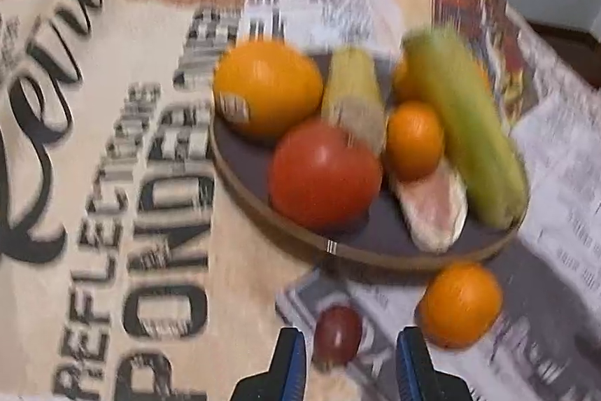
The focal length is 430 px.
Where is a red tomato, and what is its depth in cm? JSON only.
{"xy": [327, 175], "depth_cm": 17.3}
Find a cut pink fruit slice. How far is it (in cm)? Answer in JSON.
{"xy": [435, 206], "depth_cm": 21.5}
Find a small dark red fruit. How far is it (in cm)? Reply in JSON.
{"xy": [337, 334], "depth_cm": 17.7}
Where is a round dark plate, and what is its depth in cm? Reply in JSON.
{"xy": [353, 251], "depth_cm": 18.7}
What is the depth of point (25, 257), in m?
0.170
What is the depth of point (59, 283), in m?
0.169
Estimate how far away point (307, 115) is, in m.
0.227
